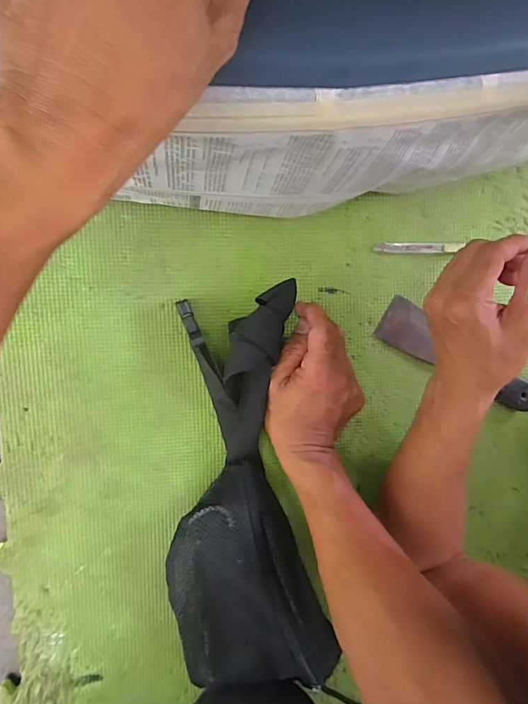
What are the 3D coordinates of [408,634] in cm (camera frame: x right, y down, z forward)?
(9.1, 17.8, 27.8)

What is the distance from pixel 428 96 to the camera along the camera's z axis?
9.80 inches

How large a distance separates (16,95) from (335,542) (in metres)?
0.339

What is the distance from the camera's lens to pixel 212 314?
0.418m

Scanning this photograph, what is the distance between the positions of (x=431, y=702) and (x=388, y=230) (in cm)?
37.6

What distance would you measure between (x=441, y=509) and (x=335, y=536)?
0.116 metres

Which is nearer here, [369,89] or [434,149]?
[369,89]

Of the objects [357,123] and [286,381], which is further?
[286,381]

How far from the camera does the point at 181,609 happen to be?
401 millimetres

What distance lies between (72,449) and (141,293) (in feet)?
0.533

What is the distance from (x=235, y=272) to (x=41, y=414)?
0.734 ft

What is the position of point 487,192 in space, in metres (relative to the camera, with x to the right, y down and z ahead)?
(0.232, -0.165, 0.457)

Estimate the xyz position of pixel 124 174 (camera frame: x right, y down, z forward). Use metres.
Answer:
(-0.057, -0.073, 0.178)

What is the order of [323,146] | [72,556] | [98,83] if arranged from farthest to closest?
1. [72,556]
2. [323,146]
3. [98,83]

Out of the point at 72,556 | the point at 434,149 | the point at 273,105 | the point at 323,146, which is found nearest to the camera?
the point at 273,105

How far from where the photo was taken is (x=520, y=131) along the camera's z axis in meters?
0.327

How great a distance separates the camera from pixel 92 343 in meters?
0.401

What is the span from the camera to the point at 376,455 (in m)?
0.476

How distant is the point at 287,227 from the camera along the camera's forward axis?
0.418m

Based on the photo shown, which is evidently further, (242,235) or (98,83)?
(242,235)

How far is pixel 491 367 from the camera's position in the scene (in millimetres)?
335

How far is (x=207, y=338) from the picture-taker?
420 millimetres

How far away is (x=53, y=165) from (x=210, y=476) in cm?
34.1
